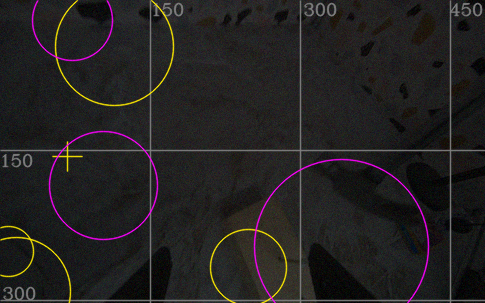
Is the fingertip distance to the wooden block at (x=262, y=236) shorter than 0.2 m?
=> yes
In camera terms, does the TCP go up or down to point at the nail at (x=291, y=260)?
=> down
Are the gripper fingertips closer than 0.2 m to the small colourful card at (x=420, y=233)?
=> no
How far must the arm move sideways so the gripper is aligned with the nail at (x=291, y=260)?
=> right: 0.066 m
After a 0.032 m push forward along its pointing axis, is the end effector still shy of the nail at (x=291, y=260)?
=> yes
